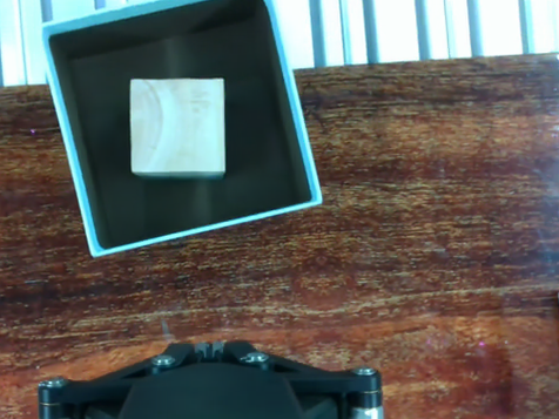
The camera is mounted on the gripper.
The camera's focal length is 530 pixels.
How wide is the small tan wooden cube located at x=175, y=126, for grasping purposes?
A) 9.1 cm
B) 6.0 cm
B
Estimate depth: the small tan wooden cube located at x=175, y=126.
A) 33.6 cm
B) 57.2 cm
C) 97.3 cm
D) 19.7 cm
A
